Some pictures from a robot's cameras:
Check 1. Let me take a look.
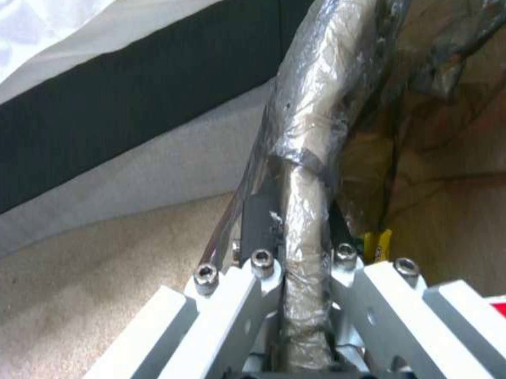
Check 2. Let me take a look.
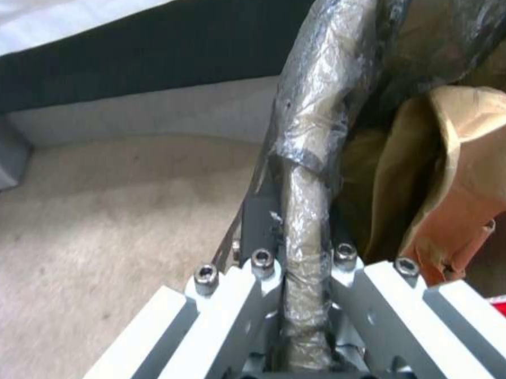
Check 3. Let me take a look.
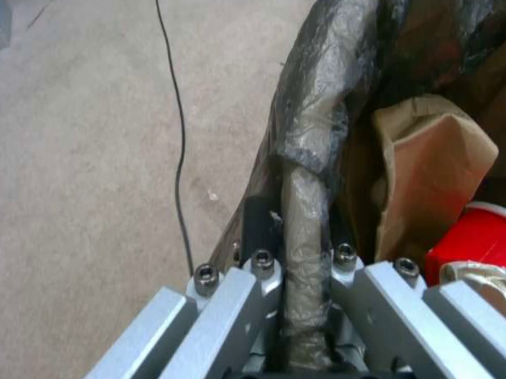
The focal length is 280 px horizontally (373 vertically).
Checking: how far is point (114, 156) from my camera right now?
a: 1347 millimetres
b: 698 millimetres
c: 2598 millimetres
b
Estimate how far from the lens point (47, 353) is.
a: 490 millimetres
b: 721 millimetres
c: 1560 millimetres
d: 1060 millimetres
a
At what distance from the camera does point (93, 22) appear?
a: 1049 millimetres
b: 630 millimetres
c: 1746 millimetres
a
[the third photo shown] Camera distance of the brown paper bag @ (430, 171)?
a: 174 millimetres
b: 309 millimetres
a
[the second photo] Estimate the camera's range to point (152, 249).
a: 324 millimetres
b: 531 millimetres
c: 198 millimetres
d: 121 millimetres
b
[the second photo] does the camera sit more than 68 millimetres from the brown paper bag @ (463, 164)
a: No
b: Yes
b
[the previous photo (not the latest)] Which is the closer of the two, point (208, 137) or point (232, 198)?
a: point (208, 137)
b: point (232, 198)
b
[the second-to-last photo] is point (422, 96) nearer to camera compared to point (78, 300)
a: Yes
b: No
a
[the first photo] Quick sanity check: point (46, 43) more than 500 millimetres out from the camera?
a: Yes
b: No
b
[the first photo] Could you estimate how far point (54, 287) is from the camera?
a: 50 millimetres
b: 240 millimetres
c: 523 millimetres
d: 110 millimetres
c
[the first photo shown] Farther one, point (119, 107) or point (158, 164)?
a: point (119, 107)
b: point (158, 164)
b
